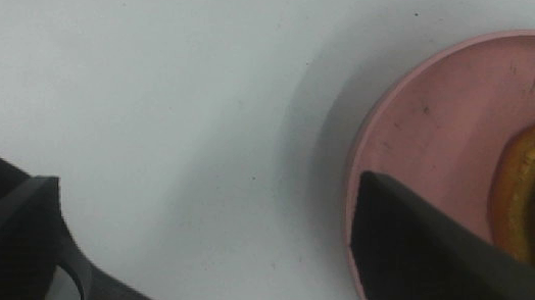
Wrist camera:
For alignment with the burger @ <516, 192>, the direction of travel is right.
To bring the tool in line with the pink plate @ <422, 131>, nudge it right.
